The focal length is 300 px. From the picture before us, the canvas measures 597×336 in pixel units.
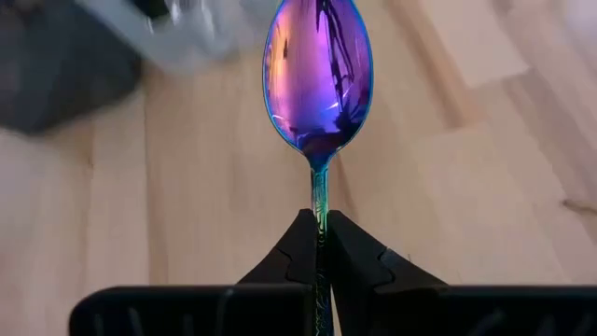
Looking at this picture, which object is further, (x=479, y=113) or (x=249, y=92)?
(x=249, y=92)

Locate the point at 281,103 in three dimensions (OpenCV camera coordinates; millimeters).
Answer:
(-6, -26, 117)

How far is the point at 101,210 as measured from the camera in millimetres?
220

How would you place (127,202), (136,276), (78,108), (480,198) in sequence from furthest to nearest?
(78,108) → (127,202) → (136,276) → (480,198)

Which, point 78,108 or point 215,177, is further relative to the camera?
point 78,108

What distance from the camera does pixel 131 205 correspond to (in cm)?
21.7

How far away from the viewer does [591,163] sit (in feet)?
0.560

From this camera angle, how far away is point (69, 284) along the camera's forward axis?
0.203 metres

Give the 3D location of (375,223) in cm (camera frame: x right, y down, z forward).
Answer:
(4.7, 3.3, 18.1)

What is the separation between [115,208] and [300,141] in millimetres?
172

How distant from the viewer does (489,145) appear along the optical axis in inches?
7.29

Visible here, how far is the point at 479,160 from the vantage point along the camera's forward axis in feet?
0.600

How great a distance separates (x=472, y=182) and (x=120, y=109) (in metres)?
0.269

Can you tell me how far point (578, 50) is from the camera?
19.7 centimetres

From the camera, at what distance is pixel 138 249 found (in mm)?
203

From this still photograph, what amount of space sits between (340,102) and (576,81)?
0.181 metres

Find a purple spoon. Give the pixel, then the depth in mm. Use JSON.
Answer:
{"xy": [318, 77], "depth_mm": 112}

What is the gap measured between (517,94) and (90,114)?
0.326m
